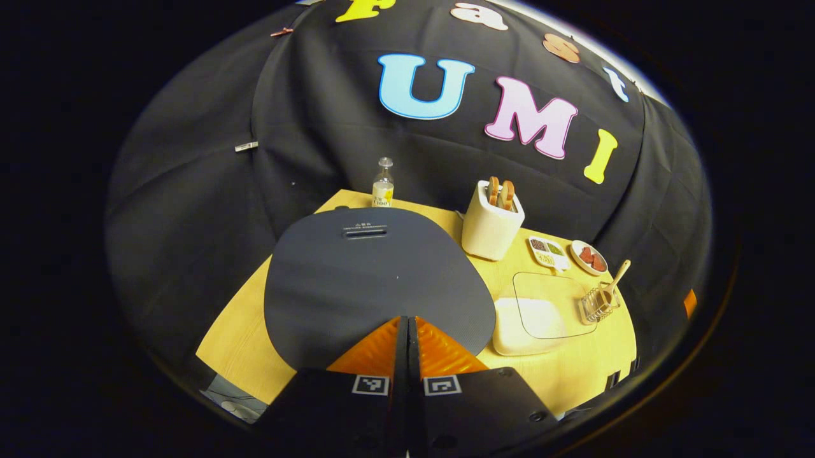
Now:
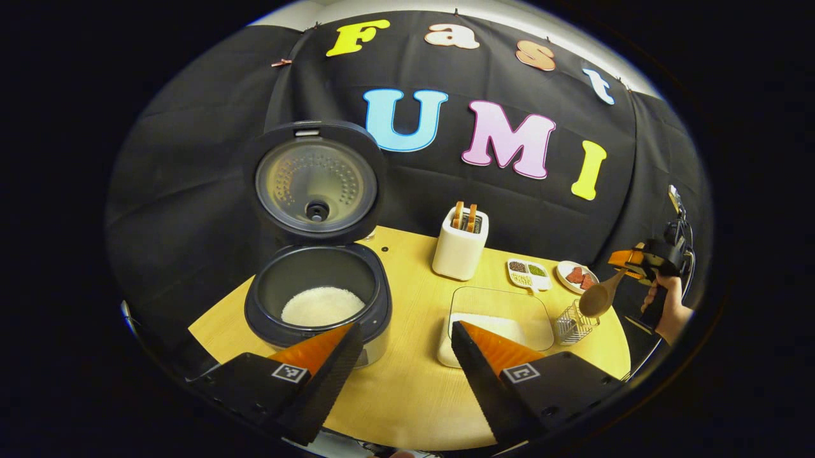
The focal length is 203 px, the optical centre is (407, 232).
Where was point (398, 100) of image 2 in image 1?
[419, 66]
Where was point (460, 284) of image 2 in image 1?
[493, 264]
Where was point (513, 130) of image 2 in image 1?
[538, 109]
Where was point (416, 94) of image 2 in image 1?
[440, 62]
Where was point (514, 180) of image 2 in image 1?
[534, 157]
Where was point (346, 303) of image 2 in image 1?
hidden
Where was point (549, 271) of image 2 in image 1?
[564, 250]
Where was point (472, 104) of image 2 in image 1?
[500, 79]
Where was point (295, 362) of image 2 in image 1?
on the gripper
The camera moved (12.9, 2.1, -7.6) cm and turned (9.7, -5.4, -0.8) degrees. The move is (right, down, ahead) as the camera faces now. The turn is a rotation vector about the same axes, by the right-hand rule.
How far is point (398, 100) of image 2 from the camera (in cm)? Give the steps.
Match in image 1: (419, 66)
Lens distortion: too large to triangulate
Estimated depth ≈ 63.3 cm
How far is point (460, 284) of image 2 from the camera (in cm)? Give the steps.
Match in image 1: (493, 264)
Lens distortion: too large to triangulate
Estimated depth ≈ 54.1 cm
